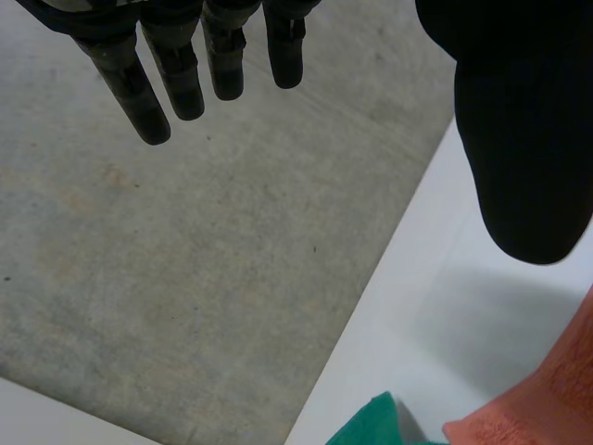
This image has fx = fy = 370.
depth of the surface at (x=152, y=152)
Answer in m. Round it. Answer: 0.52
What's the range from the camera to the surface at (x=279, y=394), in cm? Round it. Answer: 56
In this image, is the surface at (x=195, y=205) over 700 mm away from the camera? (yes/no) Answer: No.
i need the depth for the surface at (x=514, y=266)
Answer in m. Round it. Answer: 0.30
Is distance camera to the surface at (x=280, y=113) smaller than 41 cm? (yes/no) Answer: No.
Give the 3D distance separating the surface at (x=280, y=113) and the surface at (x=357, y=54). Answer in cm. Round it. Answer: 15
